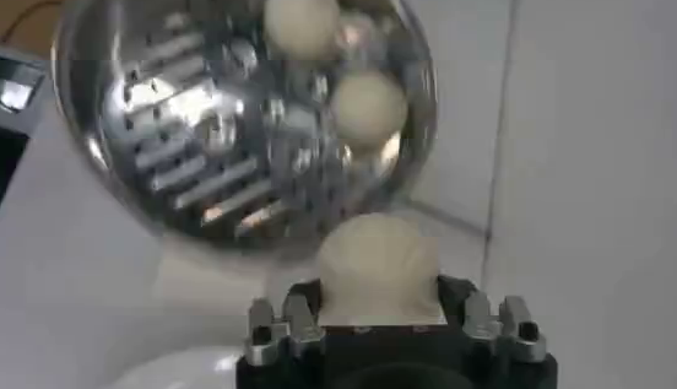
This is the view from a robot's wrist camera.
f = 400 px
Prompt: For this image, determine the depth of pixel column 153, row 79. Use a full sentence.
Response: The distance between the lens and pixel column 153, row 79 is 36.8cm.

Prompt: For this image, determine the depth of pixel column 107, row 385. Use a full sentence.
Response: The distance between the lens and pixel column 107, row 385 is 41.8cm.

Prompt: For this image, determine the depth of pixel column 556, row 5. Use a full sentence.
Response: The distance between the lens and pixel column 556, row 5 is 55.7cm.

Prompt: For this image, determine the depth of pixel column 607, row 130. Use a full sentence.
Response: The distance between the lens and pixel column 607, row 130 is 41.5cm.

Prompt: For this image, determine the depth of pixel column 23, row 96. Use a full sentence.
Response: The distance between the lens and pixel column 23, row 96 is 100.9cm.

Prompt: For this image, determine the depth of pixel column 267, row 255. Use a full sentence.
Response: The distance between the lens and pixel column 267, row 255 is 30.9cm.

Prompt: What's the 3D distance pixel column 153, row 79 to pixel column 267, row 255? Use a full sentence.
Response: The distance from pixel column 153, row 79 to pixel column 267, row 255 is 19.7cm.

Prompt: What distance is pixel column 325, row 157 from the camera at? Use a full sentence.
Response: Pixel column 325, row 157 is at a depth of 39.1cm.

